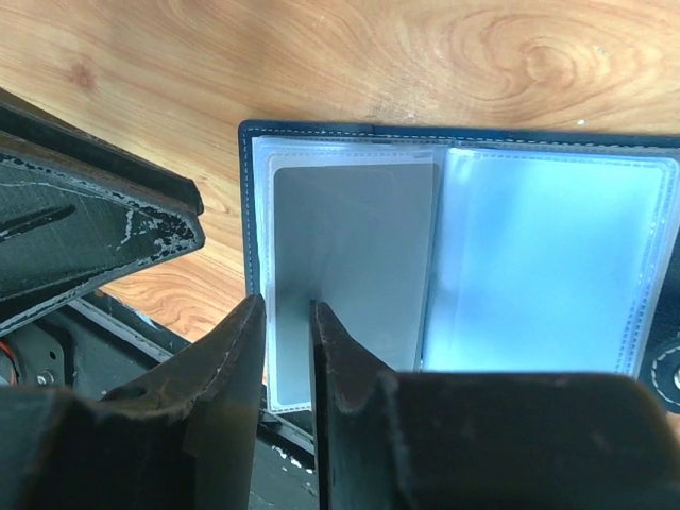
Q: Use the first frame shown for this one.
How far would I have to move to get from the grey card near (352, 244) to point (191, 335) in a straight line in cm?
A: 13 cm.
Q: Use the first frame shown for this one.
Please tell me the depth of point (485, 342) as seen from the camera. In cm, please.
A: 16 cm.
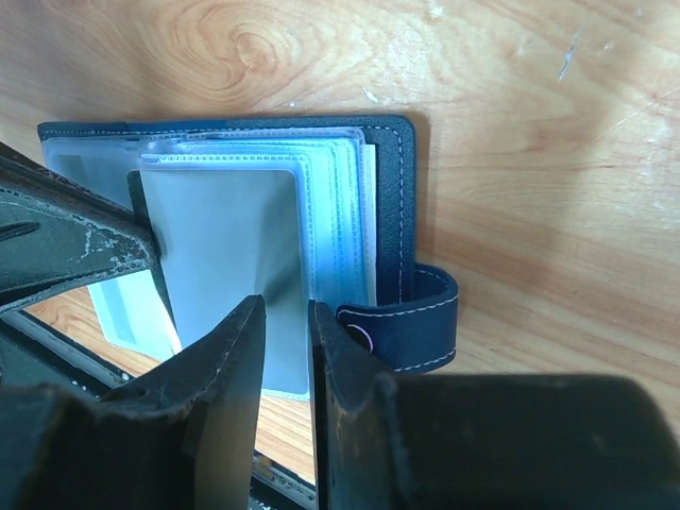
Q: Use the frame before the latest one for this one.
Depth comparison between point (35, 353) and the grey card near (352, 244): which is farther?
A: Point (35, 353).
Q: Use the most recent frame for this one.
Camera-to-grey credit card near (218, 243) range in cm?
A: 15 cm.
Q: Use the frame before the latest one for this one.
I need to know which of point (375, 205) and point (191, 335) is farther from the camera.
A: Point (191, 335).
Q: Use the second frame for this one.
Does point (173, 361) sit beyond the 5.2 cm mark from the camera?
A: Yes.
